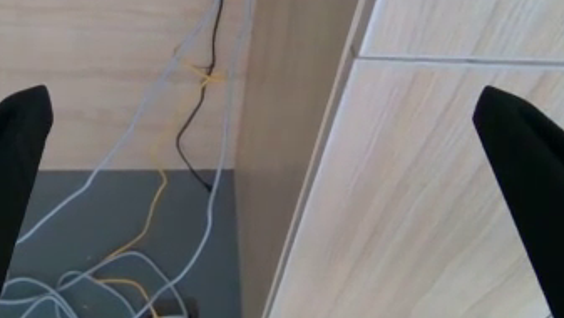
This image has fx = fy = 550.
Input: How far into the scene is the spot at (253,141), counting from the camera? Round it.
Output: Roughly 95 cm
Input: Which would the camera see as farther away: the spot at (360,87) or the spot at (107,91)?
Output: The spot at (107,91)
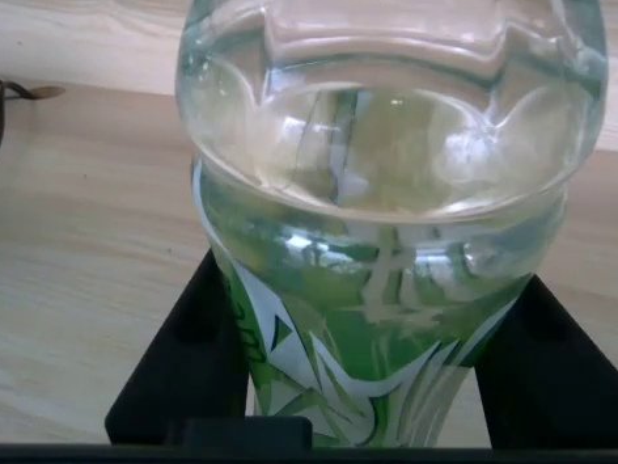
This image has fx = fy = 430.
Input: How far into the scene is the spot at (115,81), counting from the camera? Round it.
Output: Roughly 55 cm
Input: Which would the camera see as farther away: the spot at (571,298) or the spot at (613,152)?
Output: The spot at (613,152)
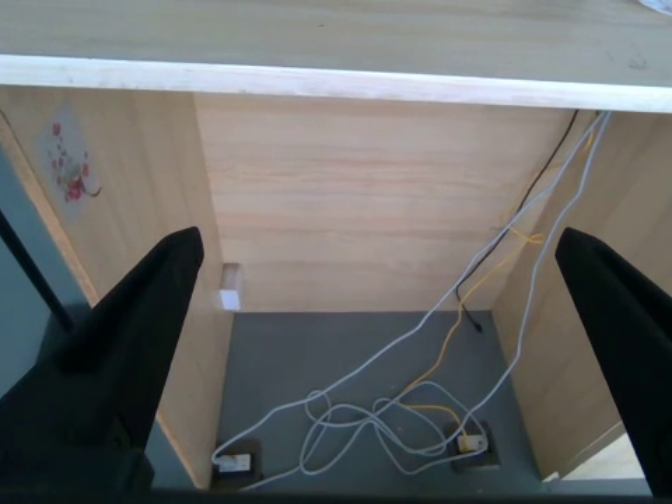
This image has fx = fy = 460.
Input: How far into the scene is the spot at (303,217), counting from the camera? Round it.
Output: Roughly 104 cm
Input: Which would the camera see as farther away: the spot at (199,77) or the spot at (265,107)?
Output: The spot at (265,107)
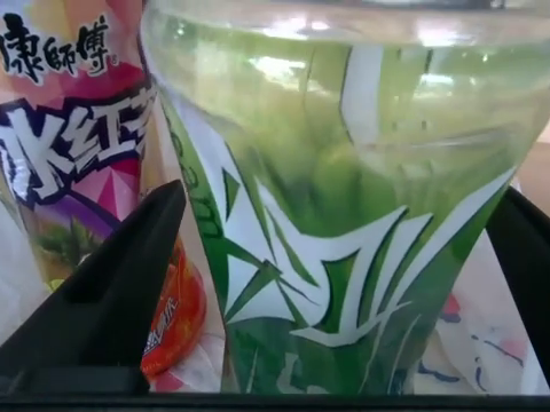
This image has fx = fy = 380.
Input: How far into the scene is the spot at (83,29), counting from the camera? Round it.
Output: Roughly 9 cm
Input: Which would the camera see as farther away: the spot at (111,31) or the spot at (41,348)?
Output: The spot at (111,31)
